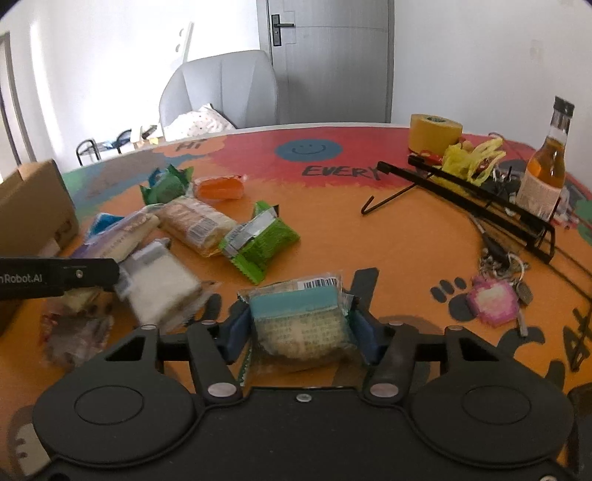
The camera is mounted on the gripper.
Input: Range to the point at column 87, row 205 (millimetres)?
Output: 317
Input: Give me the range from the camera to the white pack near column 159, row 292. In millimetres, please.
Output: 165
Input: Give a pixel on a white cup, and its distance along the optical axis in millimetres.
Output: not in the image
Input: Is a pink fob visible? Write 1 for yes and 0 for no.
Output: 1
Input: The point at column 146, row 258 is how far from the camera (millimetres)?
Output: 183
